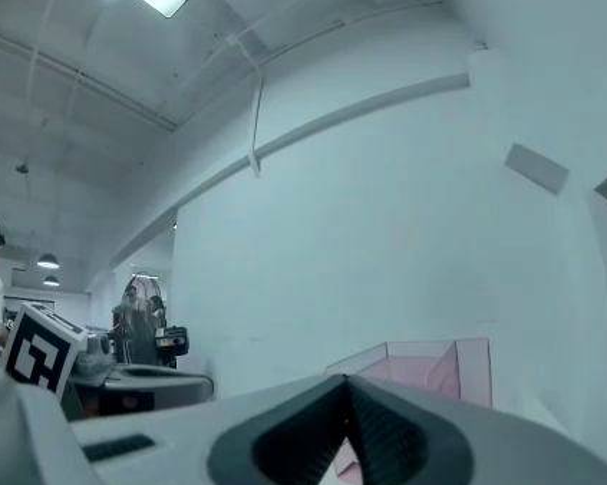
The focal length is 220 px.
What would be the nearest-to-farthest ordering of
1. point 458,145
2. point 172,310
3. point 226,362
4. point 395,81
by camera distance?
point 458,145
point 395,81
point 226,362
point 172,310

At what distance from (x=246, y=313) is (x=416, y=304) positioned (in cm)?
85.4

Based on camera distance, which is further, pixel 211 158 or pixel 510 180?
pixel 211 158

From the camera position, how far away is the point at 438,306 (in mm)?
611

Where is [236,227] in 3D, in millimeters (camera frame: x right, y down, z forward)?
(-405, -93, 1329)

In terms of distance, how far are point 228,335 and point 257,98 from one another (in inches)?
62.89

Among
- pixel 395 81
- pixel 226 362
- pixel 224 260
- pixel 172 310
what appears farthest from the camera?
pixel 172 310

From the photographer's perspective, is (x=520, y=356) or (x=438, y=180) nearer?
(x=520, y=356)

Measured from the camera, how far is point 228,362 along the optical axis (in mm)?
1129

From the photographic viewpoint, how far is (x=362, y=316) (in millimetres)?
761

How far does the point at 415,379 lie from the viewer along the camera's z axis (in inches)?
19.76

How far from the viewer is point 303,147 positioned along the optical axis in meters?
1.176

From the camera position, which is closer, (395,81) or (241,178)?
(395,81)

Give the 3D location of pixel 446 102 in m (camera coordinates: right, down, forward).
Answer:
(0.603, -0.666, 0.770)

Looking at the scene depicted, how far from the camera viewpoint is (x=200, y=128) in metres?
2.036

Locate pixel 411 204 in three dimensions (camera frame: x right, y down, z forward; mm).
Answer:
(403, -156, 759)

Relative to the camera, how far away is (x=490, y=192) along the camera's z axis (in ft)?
1.947

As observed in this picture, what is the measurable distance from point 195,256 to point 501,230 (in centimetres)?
175.5

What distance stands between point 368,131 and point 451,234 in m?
0.634

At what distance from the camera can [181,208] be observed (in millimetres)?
1884

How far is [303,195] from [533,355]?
1150mm

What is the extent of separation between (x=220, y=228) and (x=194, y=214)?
0.438 meters

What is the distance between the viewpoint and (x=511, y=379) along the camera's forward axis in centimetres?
39.8
